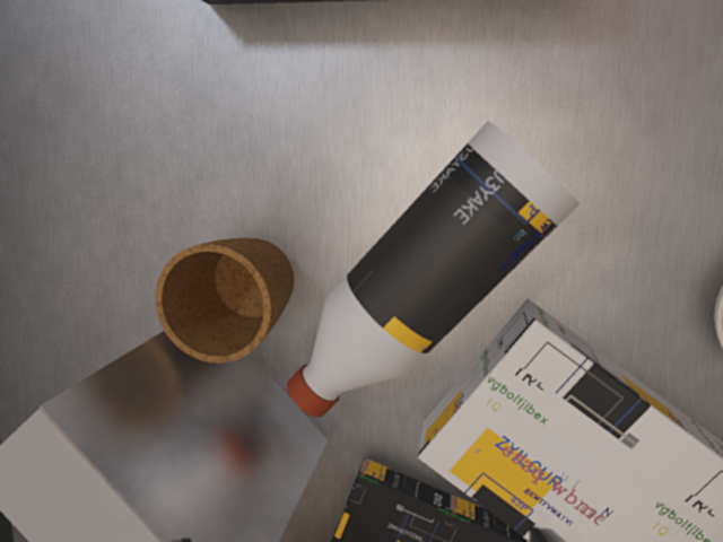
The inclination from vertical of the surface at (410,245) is 56 deg.
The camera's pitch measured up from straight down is 16 deg.
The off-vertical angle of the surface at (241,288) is 90 deg.
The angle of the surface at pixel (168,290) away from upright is 2 deg.
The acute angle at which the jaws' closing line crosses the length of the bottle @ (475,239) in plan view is 47 deg.
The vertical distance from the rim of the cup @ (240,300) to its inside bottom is 5.9 cm.
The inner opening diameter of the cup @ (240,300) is 5.9 cm.
